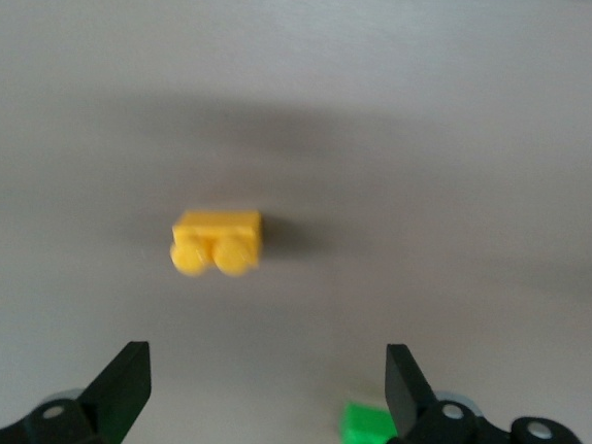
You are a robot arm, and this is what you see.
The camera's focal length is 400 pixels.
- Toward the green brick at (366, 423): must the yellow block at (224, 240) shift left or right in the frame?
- Right.
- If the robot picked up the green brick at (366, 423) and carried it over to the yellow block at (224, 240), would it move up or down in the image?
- Up.
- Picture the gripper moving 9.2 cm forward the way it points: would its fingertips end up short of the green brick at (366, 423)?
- Yes.
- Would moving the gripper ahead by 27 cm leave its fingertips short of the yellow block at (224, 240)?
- No.
